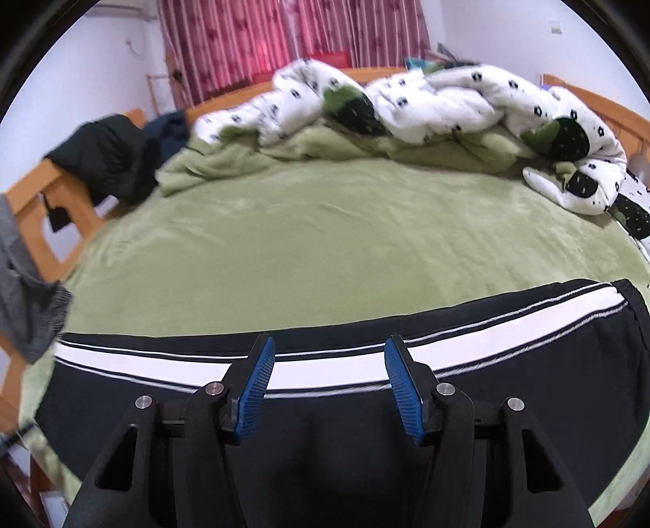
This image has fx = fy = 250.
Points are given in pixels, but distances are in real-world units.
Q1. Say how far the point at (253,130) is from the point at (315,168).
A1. 8.9 inches

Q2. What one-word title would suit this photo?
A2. Bedroom

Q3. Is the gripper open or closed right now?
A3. The gripper is open, with a clear gap between its two fingers.

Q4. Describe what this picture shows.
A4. Two black gripper fingers with blue pads reach over a bed with a green sheet, where a black cloth item with white stripes lies in front and a rumpled patterned blanket lies at the back.

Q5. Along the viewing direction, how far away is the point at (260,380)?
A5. 3.6 inches

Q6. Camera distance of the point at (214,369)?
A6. 8.8 inches

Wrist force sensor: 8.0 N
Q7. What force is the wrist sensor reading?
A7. 8.0 N

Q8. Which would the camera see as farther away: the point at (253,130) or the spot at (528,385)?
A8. the point at (253,130)

